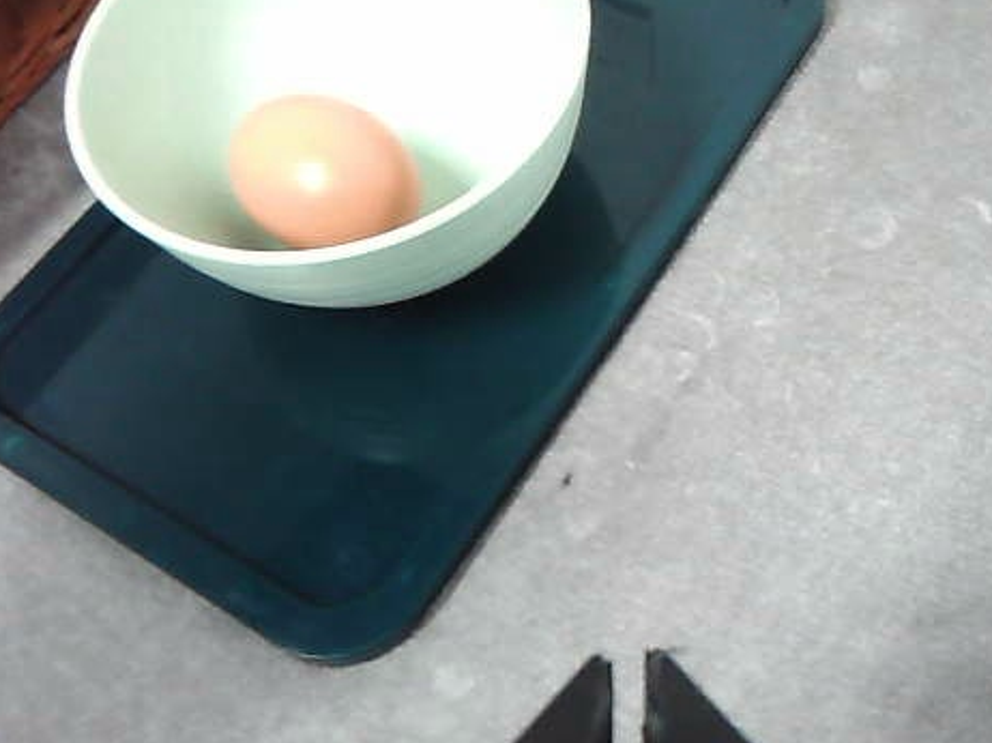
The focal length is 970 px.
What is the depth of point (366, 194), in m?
0.25
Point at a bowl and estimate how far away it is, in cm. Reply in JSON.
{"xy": [460, 134], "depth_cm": 29.5}
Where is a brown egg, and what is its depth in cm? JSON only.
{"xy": [318, 168], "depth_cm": 24.9}
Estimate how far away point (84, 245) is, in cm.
29.7
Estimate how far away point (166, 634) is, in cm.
25.0
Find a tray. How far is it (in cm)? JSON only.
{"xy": [245, 458], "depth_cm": 26.6}
